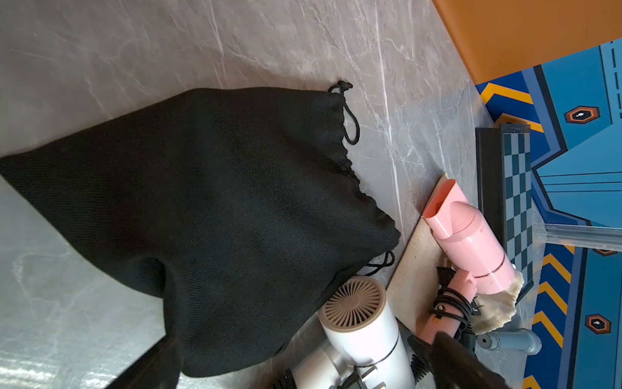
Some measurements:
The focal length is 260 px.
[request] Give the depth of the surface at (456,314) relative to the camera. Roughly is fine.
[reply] roughly 33 centimetres
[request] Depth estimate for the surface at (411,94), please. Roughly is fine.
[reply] roughly 35 centimetres
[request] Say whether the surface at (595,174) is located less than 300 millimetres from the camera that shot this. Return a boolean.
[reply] false
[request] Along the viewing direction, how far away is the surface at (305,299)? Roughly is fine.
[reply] roughly 22 centimetres
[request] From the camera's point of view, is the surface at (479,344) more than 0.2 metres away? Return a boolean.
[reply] true
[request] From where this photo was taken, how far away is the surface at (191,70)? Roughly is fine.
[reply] roughly 19 centimetres
